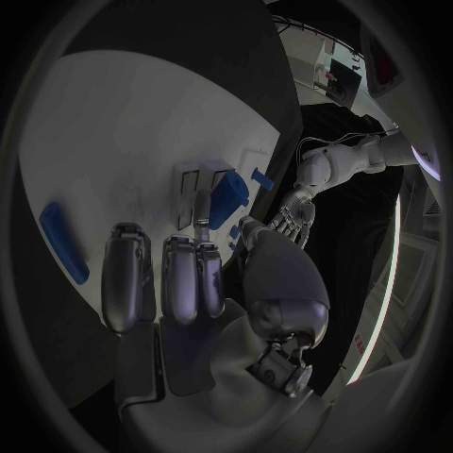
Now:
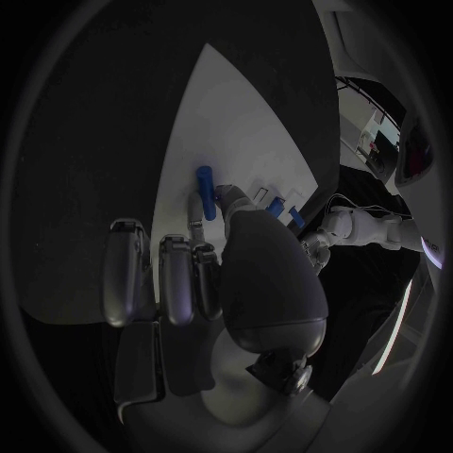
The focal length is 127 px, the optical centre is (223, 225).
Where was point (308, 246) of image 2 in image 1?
[289, 210]
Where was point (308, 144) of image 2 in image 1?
[248, 90]
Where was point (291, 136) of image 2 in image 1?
[211, 88]
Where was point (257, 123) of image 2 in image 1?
[131, 103]
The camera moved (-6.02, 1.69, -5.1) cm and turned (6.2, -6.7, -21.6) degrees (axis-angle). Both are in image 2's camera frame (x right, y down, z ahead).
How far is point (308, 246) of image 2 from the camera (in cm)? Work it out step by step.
Match in image 1: (289, 210)
Lens distortion: too large to triangulate
Depth ≈ 36.5 cm
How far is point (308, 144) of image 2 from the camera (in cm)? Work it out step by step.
Match in image 1: (248, 90)
Lens distortion: too large to triangulate
Depth ≈ 18.0 cm
